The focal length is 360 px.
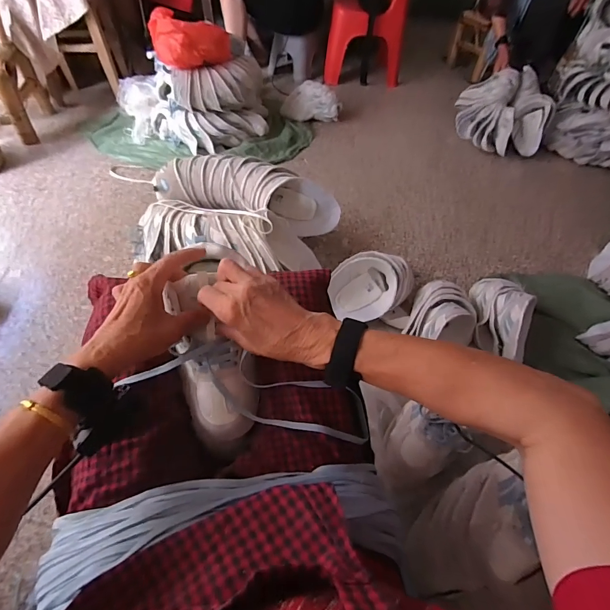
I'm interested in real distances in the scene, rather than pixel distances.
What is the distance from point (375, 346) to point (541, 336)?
0.933 m

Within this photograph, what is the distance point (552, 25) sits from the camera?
152.2cm

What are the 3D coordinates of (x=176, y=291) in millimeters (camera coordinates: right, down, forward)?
(-151, -16, 425)

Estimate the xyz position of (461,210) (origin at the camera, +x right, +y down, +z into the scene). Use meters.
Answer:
(0.557, -0.338, 1.288)

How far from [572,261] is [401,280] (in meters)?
0.652

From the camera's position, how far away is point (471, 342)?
91.7 centimetres

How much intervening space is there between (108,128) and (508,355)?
1728 millimetres

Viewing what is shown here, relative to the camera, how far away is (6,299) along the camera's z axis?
3.273ft

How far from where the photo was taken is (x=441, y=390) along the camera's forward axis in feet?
1.025

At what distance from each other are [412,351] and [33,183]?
1538mm

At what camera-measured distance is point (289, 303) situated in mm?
376

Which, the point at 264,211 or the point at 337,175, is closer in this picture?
the point at 264,211

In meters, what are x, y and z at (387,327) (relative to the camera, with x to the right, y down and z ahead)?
(0.217, 0.059, 0.958)

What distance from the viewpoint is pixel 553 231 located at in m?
1.221

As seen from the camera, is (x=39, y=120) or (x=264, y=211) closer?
(x=264, y=211)

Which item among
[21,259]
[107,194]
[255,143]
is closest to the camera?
[21,259]

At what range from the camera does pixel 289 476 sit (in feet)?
1.254

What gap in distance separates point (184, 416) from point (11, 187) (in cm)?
134.3

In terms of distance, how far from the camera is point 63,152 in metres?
1.444

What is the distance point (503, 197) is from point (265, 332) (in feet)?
4.297

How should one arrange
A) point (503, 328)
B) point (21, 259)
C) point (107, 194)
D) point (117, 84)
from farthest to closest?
point (117, 84) > point (107, 194) > point (21, 259) > point (503, 328)

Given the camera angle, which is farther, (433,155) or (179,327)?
(433,155)

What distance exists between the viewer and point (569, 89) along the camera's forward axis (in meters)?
1.416
